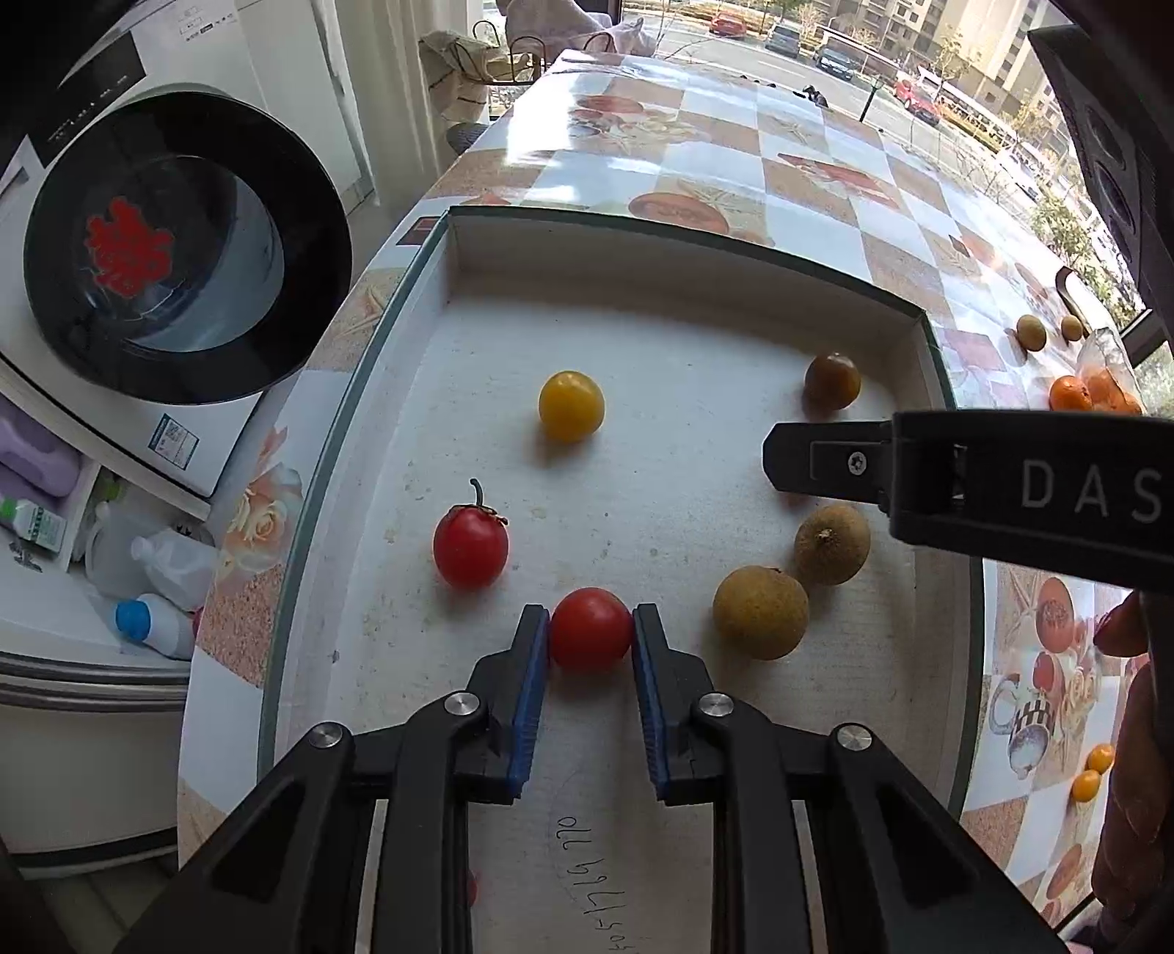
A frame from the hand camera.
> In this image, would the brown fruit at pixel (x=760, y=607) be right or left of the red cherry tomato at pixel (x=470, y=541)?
right
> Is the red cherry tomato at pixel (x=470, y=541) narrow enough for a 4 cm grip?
yep
